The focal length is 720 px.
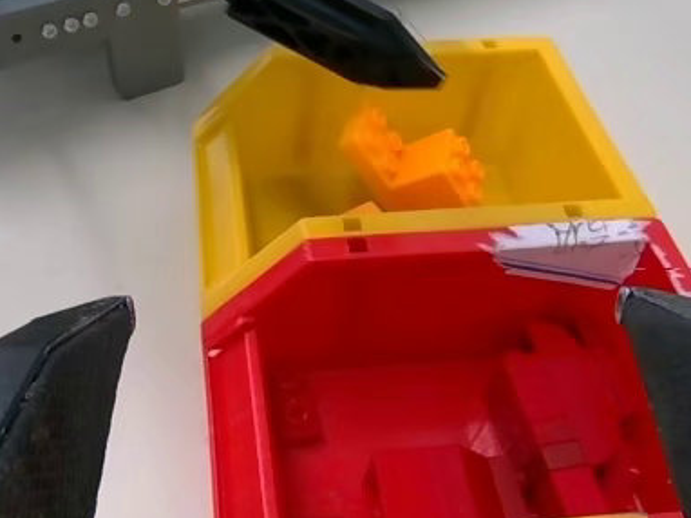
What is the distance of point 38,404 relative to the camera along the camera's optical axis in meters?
0.070

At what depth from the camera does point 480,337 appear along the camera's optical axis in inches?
11.67

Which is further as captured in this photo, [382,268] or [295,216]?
[295,216]

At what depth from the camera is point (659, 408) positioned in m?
0.095

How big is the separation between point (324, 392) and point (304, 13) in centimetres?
14.7

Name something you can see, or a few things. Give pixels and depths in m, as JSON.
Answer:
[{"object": "joined red tray", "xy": [440, 415], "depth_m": 0.294}]

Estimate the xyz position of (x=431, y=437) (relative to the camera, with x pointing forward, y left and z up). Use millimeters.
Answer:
(288, -34, -71)

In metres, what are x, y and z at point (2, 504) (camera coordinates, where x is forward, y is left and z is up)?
(0.061, 0.030, -0.022)

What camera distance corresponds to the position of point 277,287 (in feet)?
0.810

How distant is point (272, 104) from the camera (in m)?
0.336

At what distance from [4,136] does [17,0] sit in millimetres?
77

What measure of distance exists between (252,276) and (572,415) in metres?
0.128

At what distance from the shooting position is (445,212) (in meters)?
0.262

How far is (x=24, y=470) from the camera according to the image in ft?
0.216

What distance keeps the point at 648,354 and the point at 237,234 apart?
21.1 centimetres

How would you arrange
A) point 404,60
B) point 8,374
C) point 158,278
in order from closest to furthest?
point 8,374 → point 404,60 → point 158,278

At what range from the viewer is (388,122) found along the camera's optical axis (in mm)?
354

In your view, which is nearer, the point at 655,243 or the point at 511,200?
the point at 655,243
